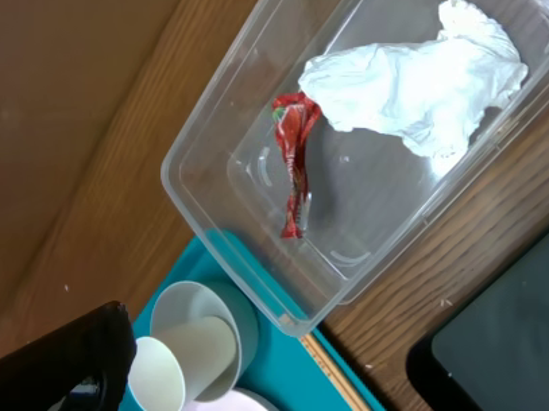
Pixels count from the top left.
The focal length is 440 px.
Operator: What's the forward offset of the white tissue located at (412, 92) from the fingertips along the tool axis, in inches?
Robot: 10.2 in
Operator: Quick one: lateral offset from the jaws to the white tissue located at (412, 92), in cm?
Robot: Right: 5.3 cm
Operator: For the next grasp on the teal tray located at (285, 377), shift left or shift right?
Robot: Left
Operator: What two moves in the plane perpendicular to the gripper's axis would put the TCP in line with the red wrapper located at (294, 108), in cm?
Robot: Left: 4.4 cm / down: 4.6 cm
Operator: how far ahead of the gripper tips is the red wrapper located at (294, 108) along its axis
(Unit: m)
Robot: 0.313 m
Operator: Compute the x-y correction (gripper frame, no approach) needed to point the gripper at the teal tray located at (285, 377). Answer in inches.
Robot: Left: 2.3 in / down: 12.2 in
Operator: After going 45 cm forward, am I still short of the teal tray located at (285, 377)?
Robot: No
